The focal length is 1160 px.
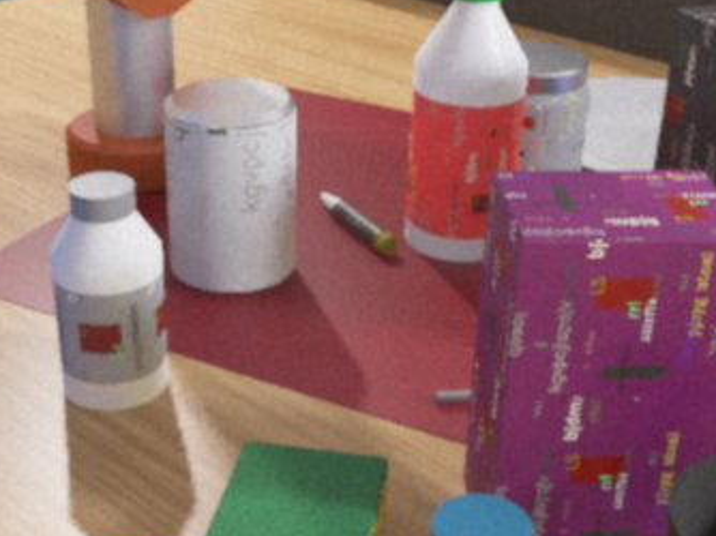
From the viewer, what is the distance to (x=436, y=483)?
53.2 cm

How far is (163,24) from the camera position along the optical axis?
77.3 cm

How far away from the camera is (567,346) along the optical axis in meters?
0.427

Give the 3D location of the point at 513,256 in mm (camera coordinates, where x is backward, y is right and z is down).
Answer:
(-420, 56, -4)

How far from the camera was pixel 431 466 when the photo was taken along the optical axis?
54.3cm

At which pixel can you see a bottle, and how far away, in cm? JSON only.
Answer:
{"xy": [464, 118], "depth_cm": 68.1}

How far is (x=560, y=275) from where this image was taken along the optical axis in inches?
16.23

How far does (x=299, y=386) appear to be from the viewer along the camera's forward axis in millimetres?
596

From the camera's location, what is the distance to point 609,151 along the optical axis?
0.885 m

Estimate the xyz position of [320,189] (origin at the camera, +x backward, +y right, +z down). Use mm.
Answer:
(-814, -26, -55)

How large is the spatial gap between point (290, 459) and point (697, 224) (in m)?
0.200

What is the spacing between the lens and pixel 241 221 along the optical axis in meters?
0.652

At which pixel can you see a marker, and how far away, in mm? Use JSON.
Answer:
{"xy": [361, 224], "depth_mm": 741}
